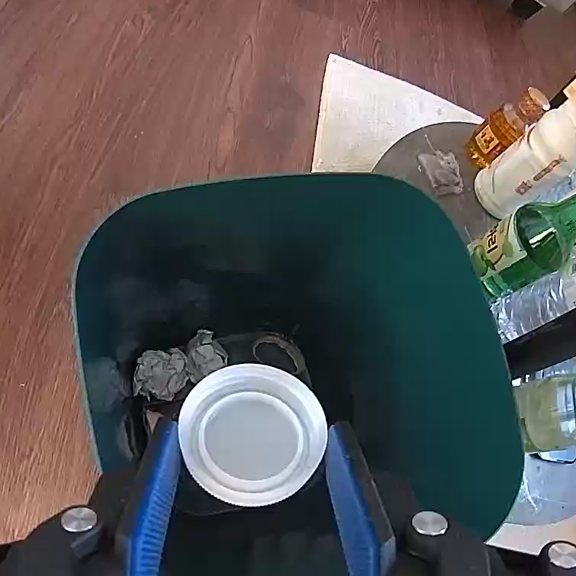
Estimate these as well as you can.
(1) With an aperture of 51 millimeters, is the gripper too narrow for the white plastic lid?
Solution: No
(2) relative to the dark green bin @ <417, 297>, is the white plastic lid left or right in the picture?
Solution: Left
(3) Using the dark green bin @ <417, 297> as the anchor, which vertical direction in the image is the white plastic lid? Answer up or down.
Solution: Down
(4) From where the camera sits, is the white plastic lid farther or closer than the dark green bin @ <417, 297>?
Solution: Closer
